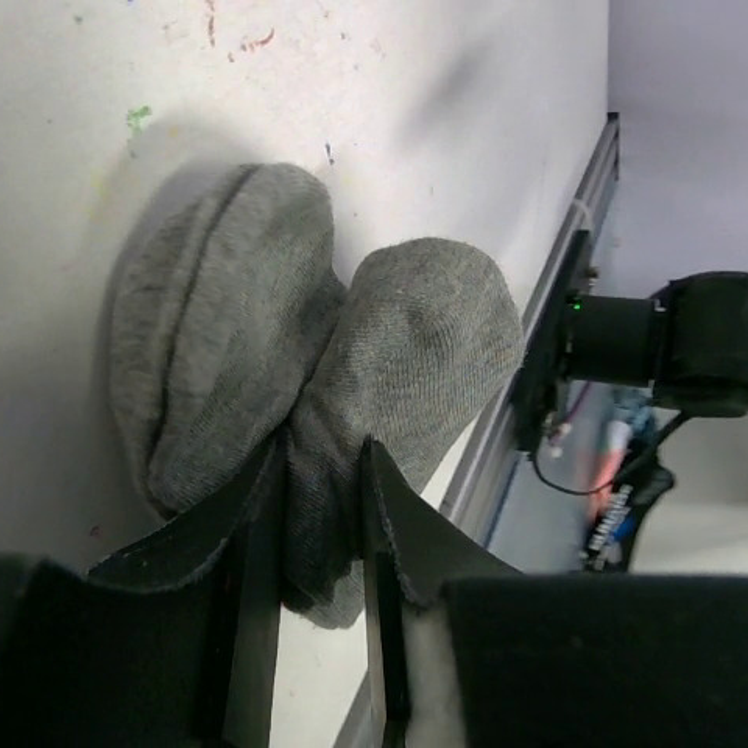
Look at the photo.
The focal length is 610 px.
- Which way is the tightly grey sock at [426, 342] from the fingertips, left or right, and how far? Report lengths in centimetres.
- 2.3 cm right
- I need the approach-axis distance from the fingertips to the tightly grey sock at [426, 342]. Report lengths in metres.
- around 0.012 m
